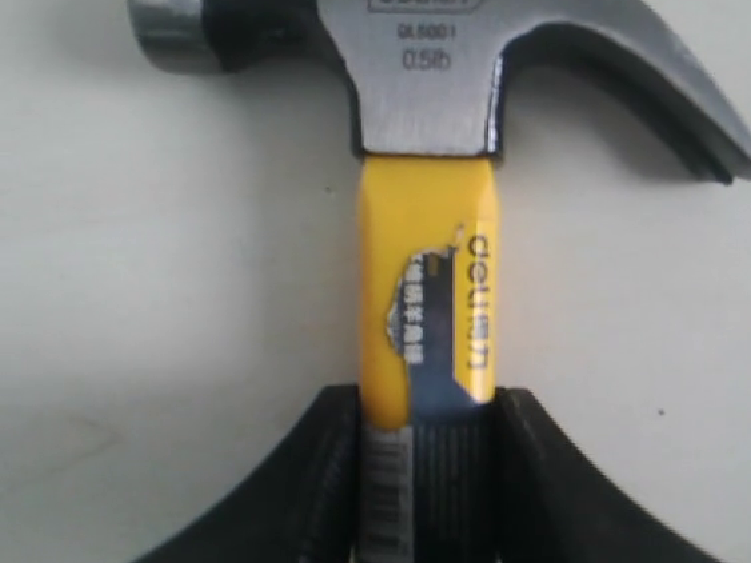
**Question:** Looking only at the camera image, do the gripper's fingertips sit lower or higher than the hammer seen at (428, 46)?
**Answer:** Lower

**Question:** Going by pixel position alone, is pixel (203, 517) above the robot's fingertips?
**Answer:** No

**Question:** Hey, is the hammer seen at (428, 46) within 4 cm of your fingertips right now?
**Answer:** No

